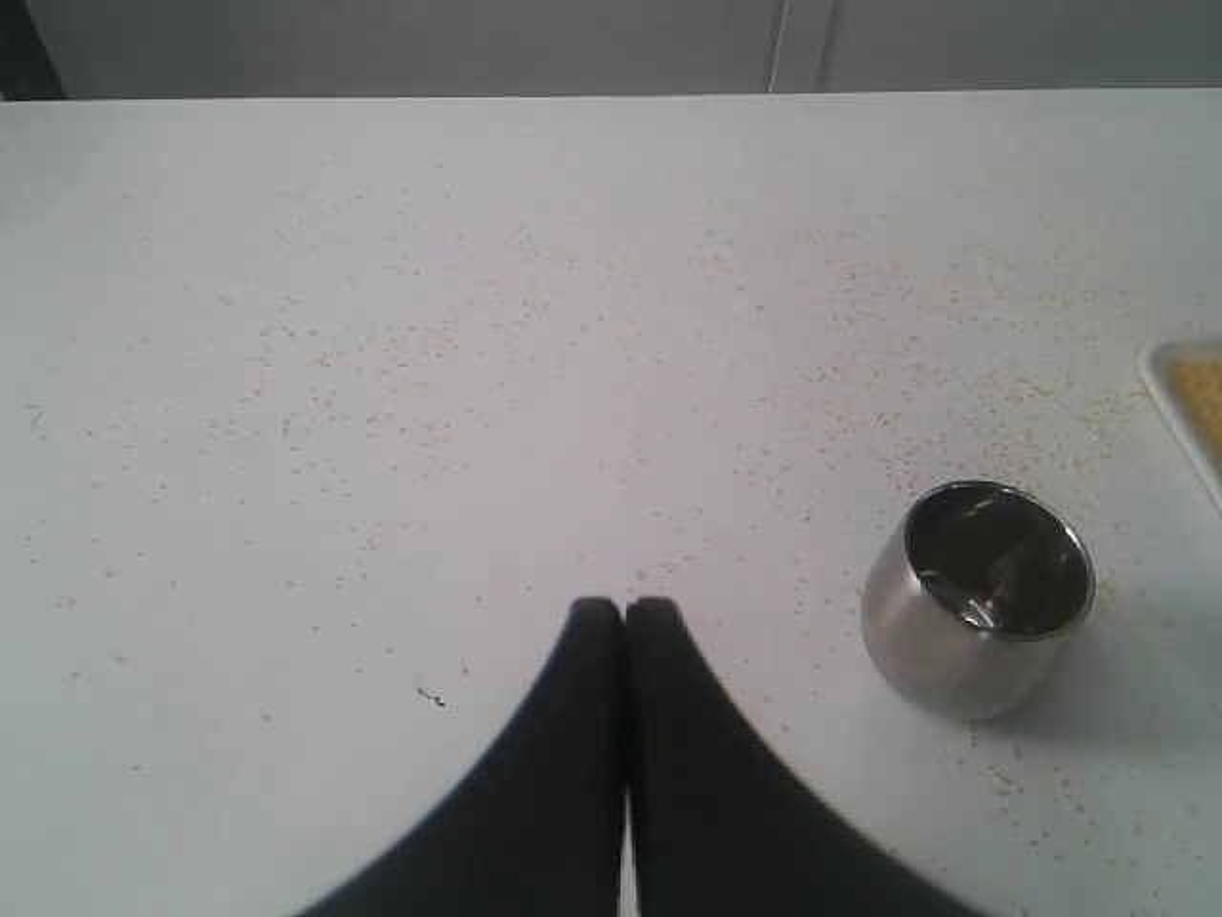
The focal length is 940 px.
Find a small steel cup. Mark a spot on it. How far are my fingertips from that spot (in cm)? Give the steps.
Where the fingertips would meet: pixel (621, 666), depth ≈ 12.0 cm
Small steel cup: pixel (978, 593), depth ≈ 39.1 cm
Ahead = object depth − fingertip depth = 39.1 − 12.0 = 27.1 cm
Right of the fingertips ≈ 15.2 cm
Down from the fingertips ≈ 4.1 cm
Total distance = √(ahead² + right² + down²) = √(27.1² + 15.2² + 4.1²) = 31.3 cm
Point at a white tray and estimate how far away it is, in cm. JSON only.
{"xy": [1156, 354], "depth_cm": 49.9}
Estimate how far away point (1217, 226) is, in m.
0.585
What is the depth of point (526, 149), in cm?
62.7
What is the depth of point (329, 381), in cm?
48.6
